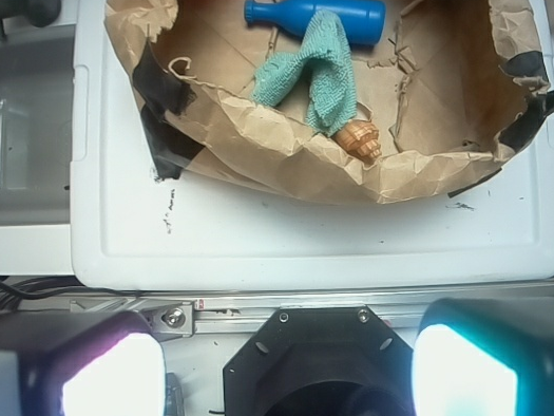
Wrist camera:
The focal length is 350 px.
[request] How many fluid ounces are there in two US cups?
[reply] 16 US fluid ounces
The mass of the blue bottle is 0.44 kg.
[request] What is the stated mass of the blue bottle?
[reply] 0.44 kg
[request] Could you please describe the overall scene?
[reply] The photo looks down at an open container of crumpled brown paper, patched with black tape, resting on a white surface. Inside it are a blue bottle, a teal cloth and a brown spiral shell. Metal rails, a black mounting part and two brightly glowing gripper fingertips appear along the lower part of the view.
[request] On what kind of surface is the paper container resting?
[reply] It is resting on a smooth white surface with rounded corners and some small dark marks.
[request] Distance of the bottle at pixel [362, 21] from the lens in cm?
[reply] Looks like 27.5 centimetres.
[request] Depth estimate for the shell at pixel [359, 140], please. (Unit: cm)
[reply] Around 26.8 centimetres.
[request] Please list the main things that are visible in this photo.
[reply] A blue bottle, a teal cloth, a brown spiral shell, a brown paper container with black tape, a white surface, and parts of a gripper are visible.
